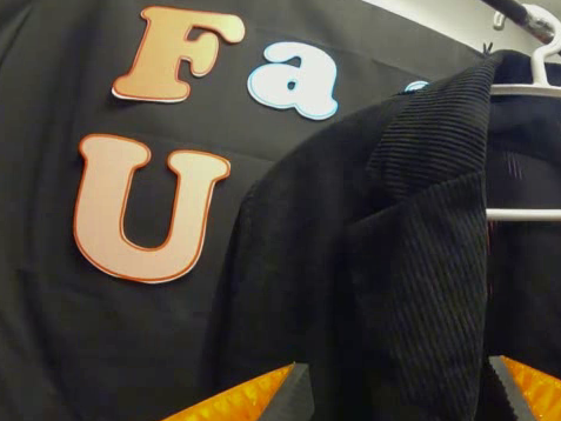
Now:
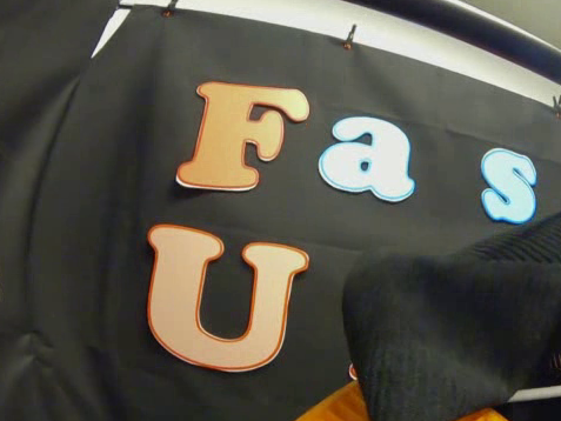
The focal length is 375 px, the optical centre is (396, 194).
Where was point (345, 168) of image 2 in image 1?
[272, 87]
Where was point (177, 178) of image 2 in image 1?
[112, 90]
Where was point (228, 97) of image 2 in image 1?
[170, 19]
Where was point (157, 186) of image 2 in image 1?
[92, 100]
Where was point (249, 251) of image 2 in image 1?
[175, 158]
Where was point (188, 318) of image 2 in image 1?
[112, 226]
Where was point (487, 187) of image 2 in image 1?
hidden
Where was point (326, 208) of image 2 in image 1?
[251, 122]
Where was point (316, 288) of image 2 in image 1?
[234, 194]
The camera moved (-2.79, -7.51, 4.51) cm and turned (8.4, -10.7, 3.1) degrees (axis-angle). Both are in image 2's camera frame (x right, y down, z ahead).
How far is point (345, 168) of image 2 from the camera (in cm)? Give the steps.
Match in image 1: (272, 87)
Lens distortion: too large to triangulate
Depth by eye ≈ 80.1 cm
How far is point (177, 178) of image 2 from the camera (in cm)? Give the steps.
Match in image 1: (112, 90)
Lens distortion: too large to triangulate
Depth by eye ≈ 65.1 cm
